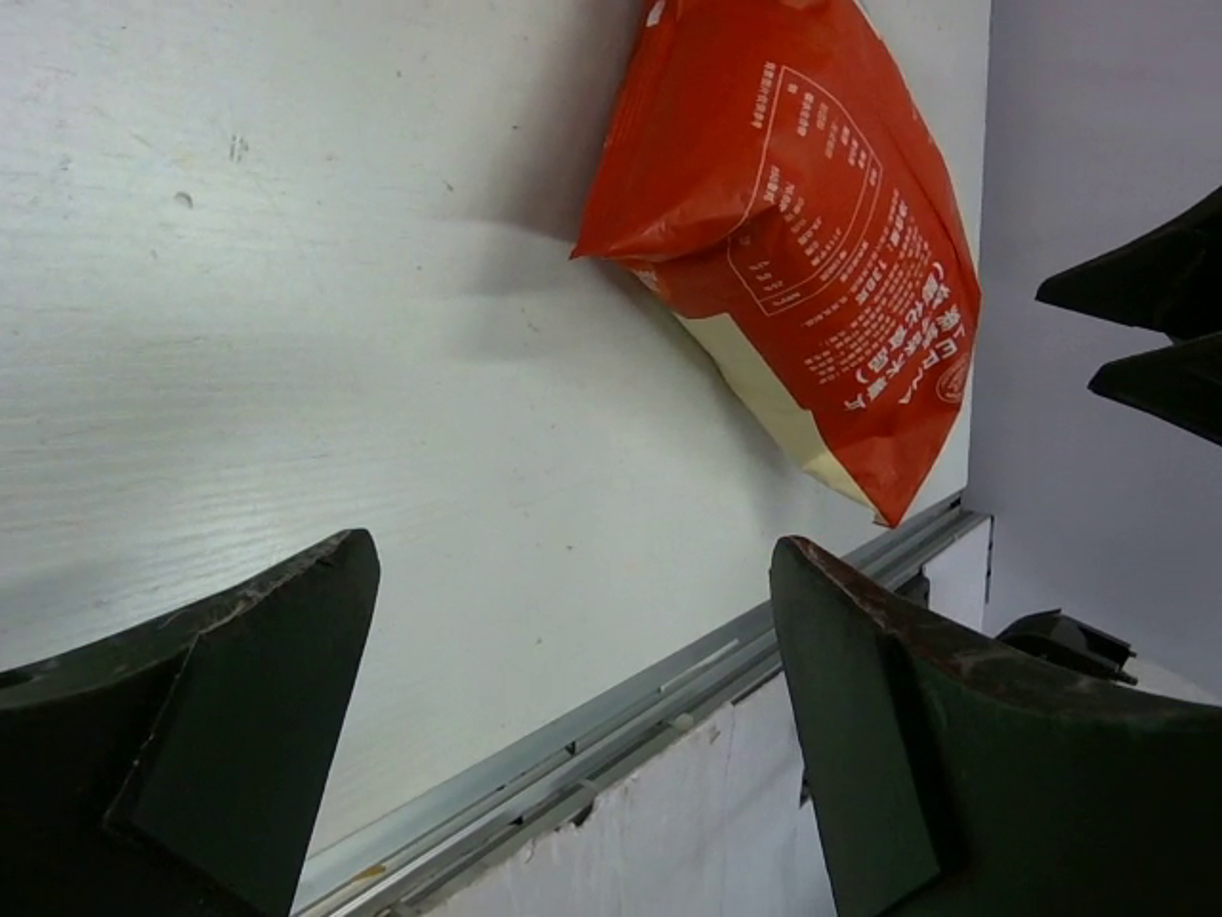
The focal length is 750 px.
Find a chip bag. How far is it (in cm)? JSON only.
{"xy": [774, 191], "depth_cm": 22.6}
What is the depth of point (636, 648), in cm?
33.6
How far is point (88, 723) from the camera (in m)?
0.067
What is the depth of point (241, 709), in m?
0.095
